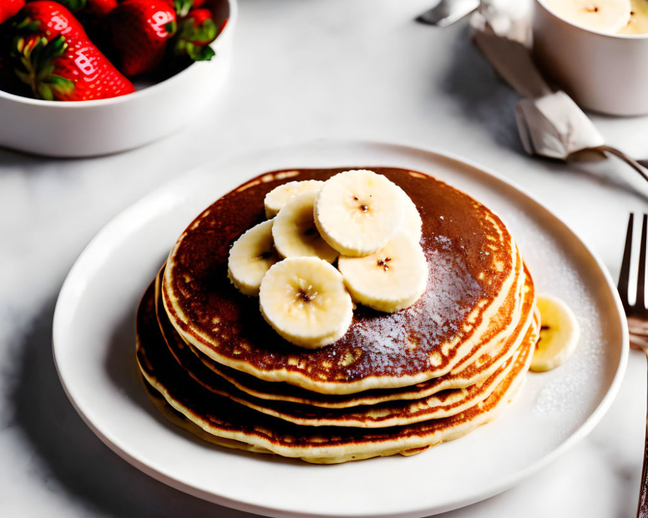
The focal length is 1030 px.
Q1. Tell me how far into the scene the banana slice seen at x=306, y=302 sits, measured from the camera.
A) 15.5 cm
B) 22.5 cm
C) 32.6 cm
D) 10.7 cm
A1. C

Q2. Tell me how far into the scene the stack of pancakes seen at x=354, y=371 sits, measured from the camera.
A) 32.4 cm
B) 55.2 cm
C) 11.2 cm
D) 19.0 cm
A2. A

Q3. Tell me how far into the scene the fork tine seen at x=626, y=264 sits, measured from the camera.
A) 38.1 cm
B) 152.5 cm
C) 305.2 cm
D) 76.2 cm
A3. A

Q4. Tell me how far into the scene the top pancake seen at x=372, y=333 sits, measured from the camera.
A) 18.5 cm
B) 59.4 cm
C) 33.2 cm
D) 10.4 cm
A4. C

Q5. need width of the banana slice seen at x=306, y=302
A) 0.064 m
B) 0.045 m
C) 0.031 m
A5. C

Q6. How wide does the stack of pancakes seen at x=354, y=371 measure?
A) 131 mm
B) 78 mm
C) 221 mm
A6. A

